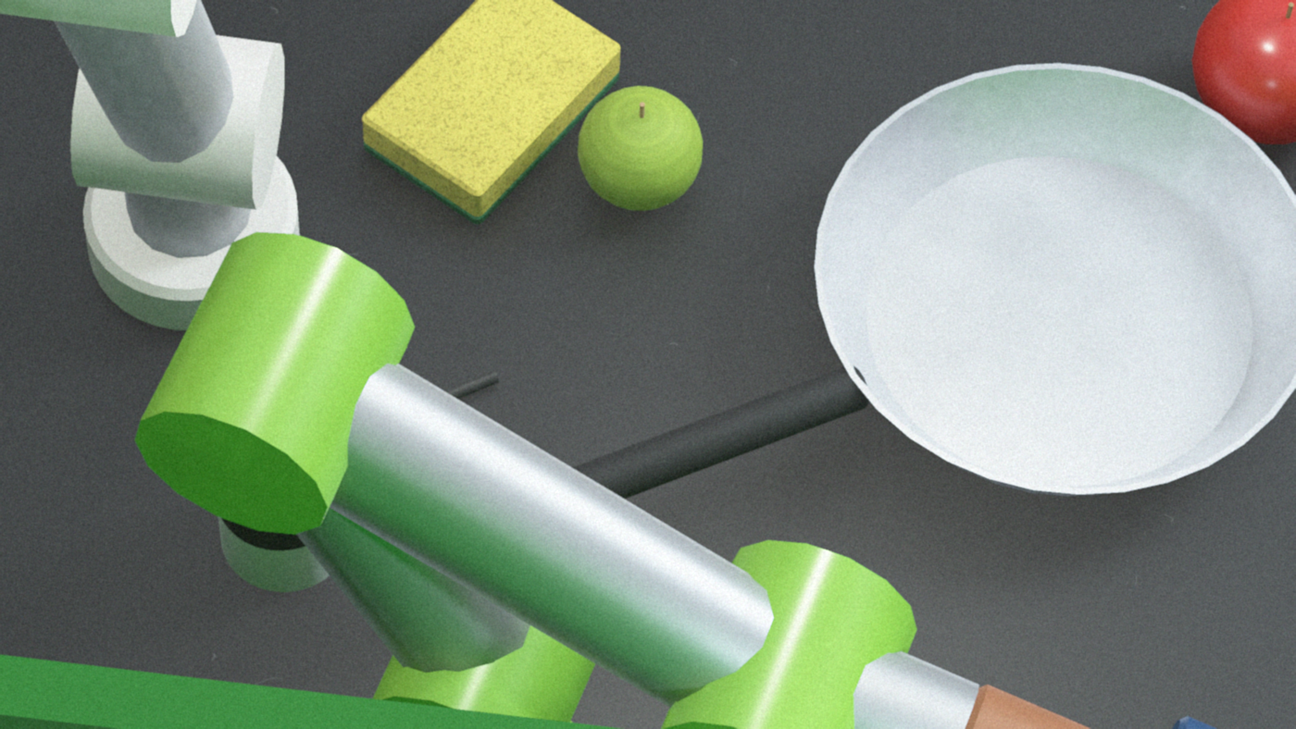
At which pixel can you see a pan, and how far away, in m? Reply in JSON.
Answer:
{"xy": [1039, 290], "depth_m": 2.101}

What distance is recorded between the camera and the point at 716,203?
6.978 ft

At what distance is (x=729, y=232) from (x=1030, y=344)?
157 mm

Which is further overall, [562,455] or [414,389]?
[562,455]

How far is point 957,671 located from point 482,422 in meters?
0.395

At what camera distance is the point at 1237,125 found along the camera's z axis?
2.119 m

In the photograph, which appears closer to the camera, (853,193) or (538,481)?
(538,481)

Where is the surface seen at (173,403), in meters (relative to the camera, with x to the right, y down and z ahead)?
(-0.178, 0.015, 1.633)

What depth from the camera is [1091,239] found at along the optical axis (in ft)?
6.946

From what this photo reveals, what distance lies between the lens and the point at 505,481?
1.672m

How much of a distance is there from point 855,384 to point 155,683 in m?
0.742

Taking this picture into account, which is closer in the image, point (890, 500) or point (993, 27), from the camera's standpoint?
point (890, 500)

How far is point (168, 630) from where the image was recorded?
199.9cm

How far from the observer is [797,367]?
6.825ft

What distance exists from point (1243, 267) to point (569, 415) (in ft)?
1.101

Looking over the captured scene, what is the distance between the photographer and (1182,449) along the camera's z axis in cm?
205.8

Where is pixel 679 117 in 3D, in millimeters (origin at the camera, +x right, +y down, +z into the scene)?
(15, -118, 2091)

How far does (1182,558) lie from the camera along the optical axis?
203.2cm
